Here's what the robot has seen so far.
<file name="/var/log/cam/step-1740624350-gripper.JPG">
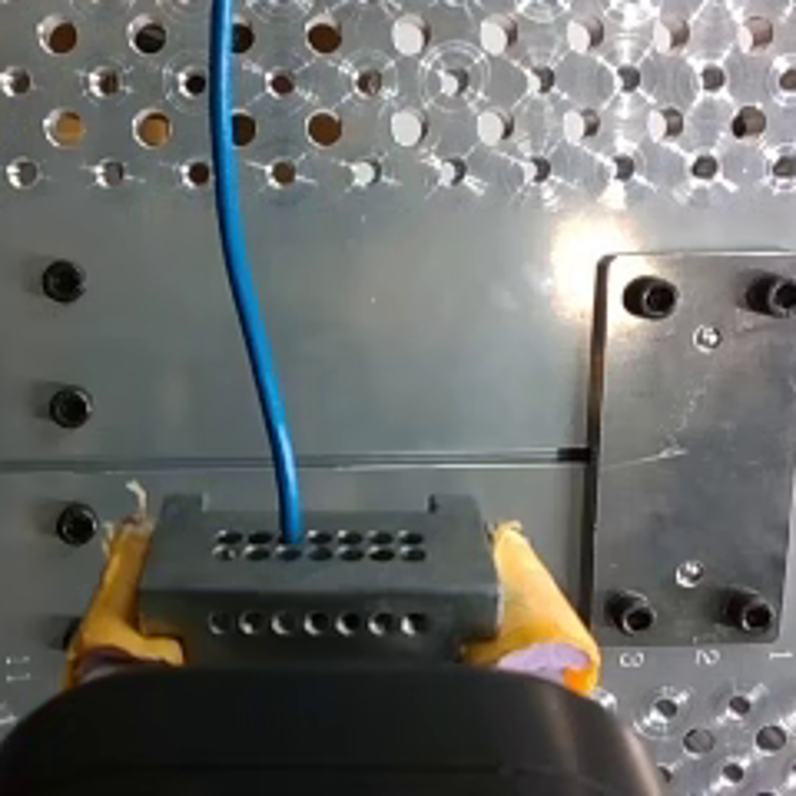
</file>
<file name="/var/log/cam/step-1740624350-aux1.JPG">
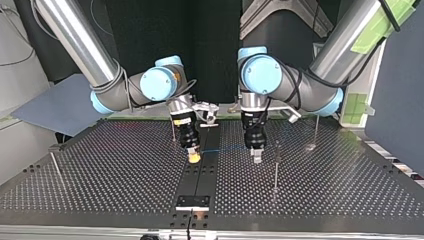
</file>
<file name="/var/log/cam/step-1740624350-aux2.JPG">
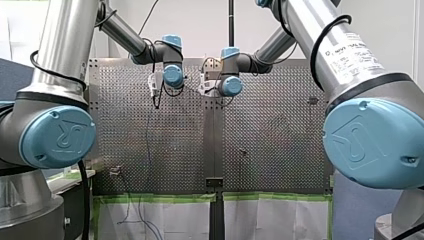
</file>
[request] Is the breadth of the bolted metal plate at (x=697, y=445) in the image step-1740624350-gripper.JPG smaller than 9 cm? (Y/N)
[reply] Y
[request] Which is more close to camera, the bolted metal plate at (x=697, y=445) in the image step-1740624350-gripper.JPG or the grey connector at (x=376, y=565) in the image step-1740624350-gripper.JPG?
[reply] the grey connector
